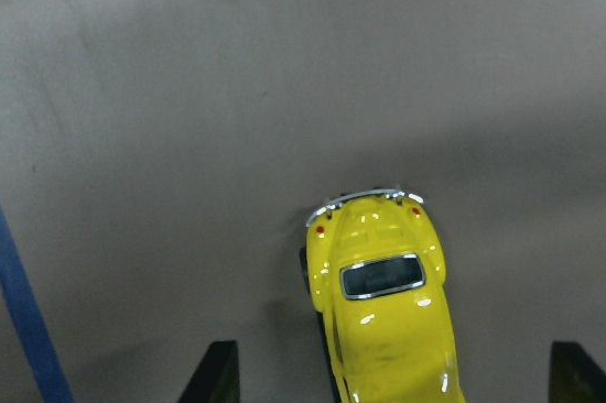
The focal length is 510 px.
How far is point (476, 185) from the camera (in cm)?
18.4
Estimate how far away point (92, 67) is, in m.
0.167
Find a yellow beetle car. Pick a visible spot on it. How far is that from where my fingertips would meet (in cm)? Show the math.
Where the fingertips would meet: at (389, 354), depth ≈ 16.0 cm
Yellow beetle car: at (372, 260), depth ≈ 15.5 cm
Ahead = object depth - fingertip depth = 15.5 - 16.0 = -0.5 cm
Right of the fingertips ≈ -0.5 cm
Down from the fingertips ≈ -3.1 cm
Total distance = sqrt(ahead^2 + right^2 + down^2) = sqrt((-0.5)^2 + (-0.5)^2 + (-3.1)^2) = 3.2 cm
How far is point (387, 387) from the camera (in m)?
0.153
